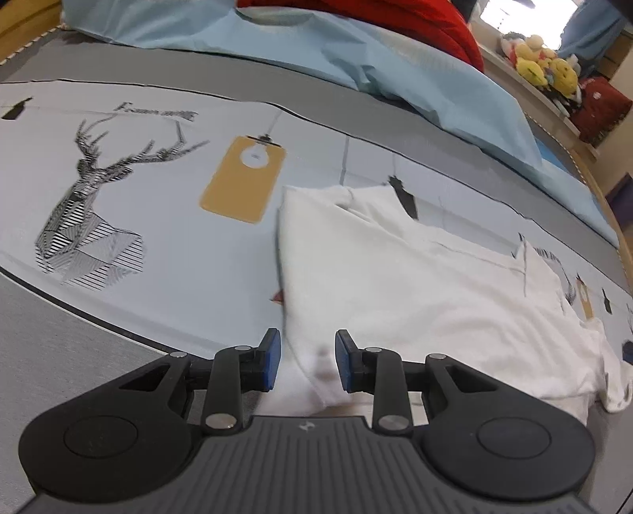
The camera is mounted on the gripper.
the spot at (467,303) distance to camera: 0.283 metres
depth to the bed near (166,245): 0.225 metres
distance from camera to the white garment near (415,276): 0.280 metres
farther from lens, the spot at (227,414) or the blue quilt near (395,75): The blue quilt near (395,75)
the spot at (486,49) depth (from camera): 0.778 metres
